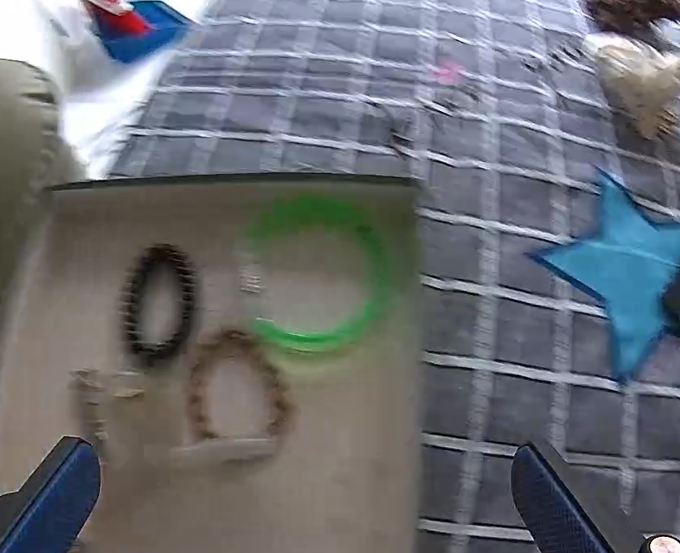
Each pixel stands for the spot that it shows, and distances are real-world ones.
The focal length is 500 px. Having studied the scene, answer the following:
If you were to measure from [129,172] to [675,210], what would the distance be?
0.353 meters

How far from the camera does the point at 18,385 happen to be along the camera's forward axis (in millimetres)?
222

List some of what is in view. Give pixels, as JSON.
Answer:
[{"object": "black bead bracelet", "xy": [158, 305]}, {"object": "brown bead bracelet", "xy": [239, 394]}, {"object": "green bangle", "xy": [319, 273]}]

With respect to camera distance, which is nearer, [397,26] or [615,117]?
[615,117]

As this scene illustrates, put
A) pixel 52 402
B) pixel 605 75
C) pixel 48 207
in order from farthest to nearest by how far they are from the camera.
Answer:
pixel 605 75 → pixel 48 207 → pixel 52 402

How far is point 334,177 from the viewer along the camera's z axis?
0.242 meters

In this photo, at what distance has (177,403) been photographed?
0.741 ft

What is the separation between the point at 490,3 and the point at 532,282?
249 millimetres

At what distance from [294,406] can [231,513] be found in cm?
5.9

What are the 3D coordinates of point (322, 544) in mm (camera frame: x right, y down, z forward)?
(-6, 120, 200)

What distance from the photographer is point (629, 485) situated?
20.5 cm

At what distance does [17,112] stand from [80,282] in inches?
11.23

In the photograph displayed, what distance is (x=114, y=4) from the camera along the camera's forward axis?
98.2 cm

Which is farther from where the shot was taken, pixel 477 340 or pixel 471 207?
pixel 471 207

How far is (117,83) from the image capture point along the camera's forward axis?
1.105 meters

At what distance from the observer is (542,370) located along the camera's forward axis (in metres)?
0.232

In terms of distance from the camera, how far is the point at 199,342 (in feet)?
0.778

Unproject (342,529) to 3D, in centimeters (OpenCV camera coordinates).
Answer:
(0.3, 11.3, 20.2)
